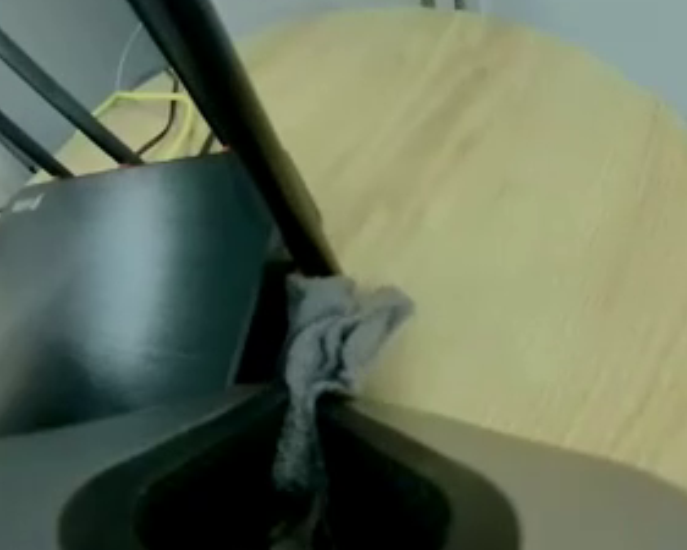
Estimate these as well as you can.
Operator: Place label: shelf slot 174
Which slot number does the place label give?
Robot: Slot 174
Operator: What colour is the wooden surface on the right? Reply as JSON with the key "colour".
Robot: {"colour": "light yellowish tan"}
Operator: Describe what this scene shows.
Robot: A gripper at the bottom of the view is holding a crumpled piece of fabric over a light wooden surface with a rounded edge. On the left is a dark, shiny object with black bars rising near it, and a yellow item lies behind it.
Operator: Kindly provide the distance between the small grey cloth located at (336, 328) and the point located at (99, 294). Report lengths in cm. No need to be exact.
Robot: About 10 cm.
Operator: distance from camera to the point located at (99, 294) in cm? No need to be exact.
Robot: About 14 cm.
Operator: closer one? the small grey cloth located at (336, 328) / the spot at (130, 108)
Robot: The small grey cloth located at (336, 328).
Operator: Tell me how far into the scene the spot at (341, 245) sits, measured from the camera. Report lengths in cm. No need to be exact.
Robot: About 18 cm.
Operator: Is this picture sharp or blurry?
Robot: It is rather blurry, with soft edges and little fine detail.
